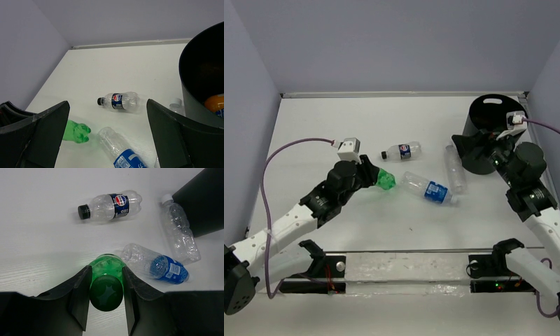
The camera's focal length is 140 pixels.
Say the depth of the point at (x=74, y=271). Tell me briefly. Maybe 28.4 centimetres.
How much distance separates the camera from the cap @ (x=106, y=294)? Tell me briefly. Approximately 11.8 centimetres.
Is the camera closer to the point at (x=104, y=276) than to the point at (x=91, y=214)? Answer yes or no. Yes
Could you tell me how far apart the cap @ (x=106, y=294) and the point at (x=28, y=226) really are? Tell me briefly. About 23.8 centimetres apart.
